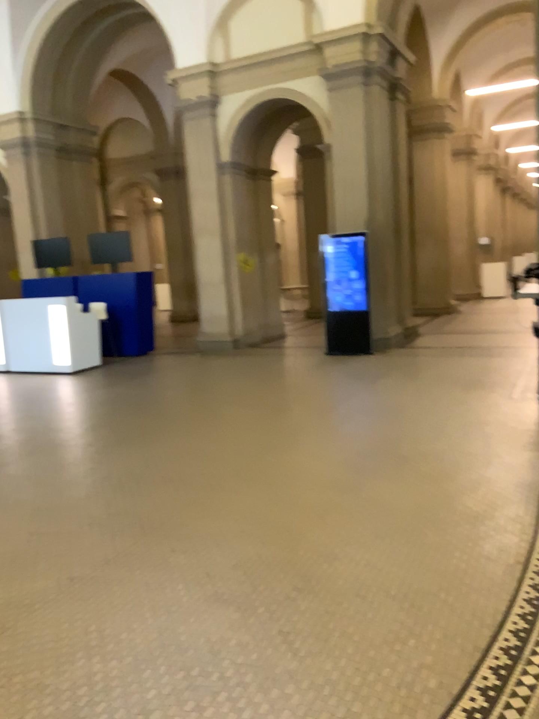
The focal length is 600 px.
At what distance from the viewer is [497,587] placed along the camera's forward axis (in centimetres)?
255

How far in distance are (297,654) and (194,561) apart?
2.92 feet

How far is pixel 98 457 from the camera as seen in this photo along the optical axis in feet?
15.3

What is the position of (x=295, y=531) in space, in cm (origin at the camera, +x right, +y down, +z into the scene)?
(13, 93, 322)

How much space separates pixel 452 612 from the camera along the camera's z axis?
7.85 ft

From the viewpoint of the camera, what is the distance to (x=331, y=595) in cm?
257

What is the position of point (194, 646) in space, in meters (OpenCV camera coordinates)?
(-0.29, 1.10, 2.30)

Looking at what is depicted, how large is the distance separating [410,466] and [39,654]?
2556 millimetres

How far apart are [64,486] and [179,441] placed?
1097 mm

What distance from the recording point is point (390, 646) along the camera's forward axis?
7.28 feet

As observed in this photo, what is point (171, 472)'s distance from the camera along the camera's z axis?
14.0ft

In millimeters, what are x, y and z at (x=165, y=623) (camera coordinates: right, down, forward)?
(-428, 1085, 2455)

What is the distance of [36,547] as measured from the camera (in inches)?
127

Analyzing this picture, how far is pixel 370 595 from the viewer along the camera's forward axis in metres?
2.55

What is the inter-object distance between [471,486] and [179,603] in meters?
1.94

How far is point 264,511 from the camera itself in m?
3.50
